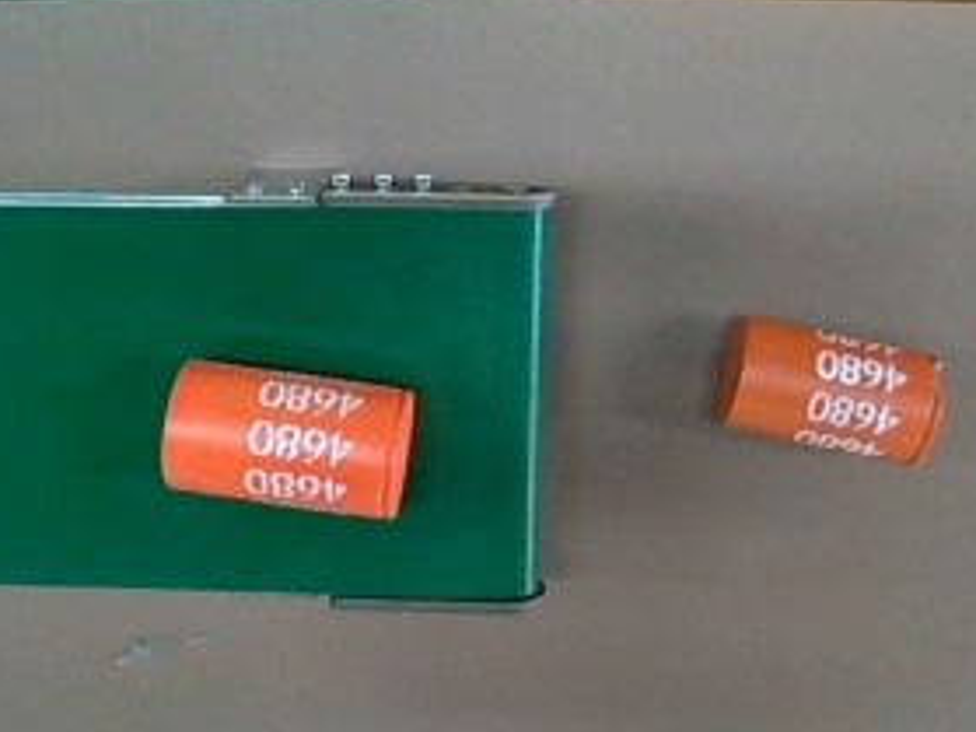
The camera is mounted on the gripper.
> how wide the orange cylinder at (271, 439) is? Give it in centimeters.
4.6 cm
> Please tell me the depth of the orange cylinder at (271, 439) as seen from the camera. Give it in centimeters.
47.3 cm
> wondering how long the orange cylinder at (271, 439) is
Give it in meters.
0.085 m
